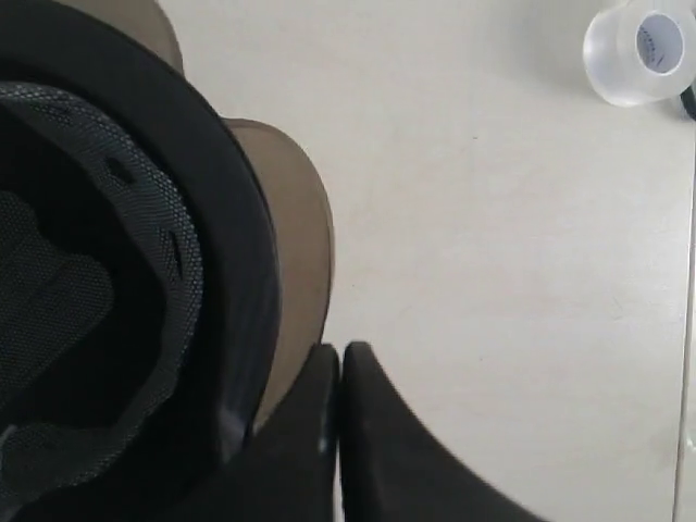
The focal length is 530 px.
(1) I'd like the distance from the camera to pixel (399, 271).
Solution: Its depth is about 0.321 m.
(2) Assess if pixel (348, 186) is at a larger distance from the camera than pixel (675, 156). (Y/N)
Solution: N.
(3) When you look at this photo, can you tell me which of the two, pixel (247, 33) or pixel (668, 321), is positioned farther away from the camera that took it?
Solution: Pixel (668, 321) is the more distant one.
(4) Find the depth of pixel (432, 365).
Solution: Its depth is about 0.328 m.
(5) How far off is pixel (293, 36) from whoever took this picture?
Solution: Its depth is about 0.302 m.
